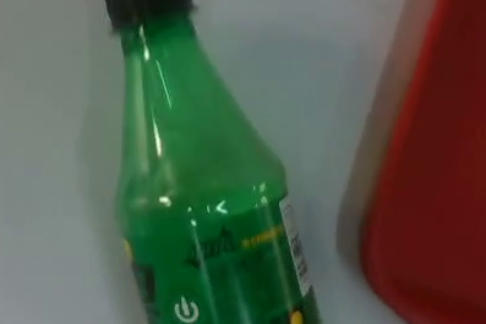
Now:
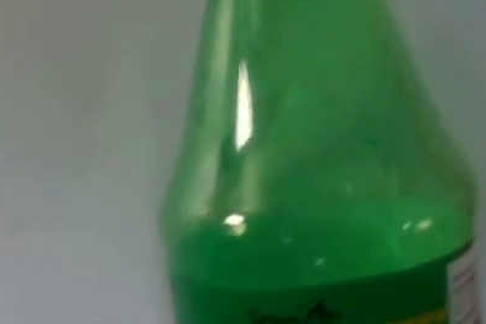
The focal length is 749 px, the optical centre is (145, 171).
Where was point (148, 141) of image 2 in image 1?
[80, 177]
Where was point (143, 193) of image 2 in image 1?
[81, 211]
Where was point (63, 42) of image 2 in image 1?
[19, 121]
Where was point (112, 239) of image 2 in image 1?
[64, 244]
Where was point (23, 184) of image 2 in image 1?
[3, 216]
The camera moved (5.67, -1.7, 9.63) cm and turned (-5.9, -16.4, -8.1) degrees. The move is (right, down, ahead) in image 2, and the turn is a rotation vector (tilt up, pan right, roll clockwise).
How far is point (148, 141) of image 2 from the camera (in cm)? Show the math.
In image 1: (80, 177)
Lens distortion: small
Corrected for the turn = (80, 177) rotated by (5.9, 16.4, 8.1) degrees = (302, 105)
Shift in x = 302 − 148 = 154 px
Pixels from centre = 302 − 145 = 157 px
Depth = (focal length × move right − pixels from centre × move ahead) ÷ shift = (749 × 5.67 − 157 × 9.63) ÷ 154 = (4246.83 − 1511.91) ÷ 154 = 2734.92 ÷ 154 = 17.8 cm
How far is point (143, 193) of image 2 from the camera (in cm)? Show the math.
In image 1: (81, 211)
Lens distortion: small
Corrected for the turn = (81, 211) rotated by (5.9, 16.4, 8.1) degrees = (297, 139)
Shift in x = 297 − 143 = 154 px
Pixels from centre = 297 − 145 = 152 px
Depth = (focal length × move right − pixels from centre × move ahead) ÷ shift = (749 × 5.67 − 152 × 9.63) ÷ 154 = (4246.83 − 1463.76) ÷ 154 = 2783.07 ÷ 154 = 18.1 cm
